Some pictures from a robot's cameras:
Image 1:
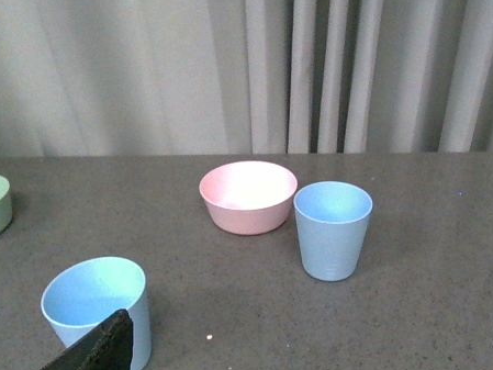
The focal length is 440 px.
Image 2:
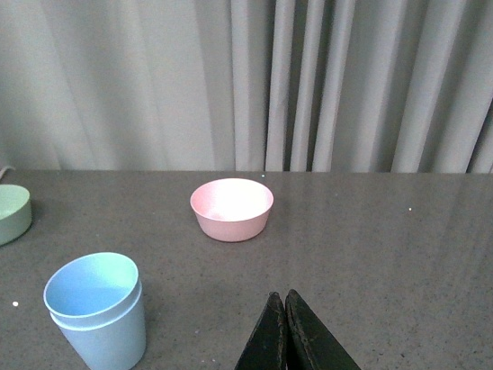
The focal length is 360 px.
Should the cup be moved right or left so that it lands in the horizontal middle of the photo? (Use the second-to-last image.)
left
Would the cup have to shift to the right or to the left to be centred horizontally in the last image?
right
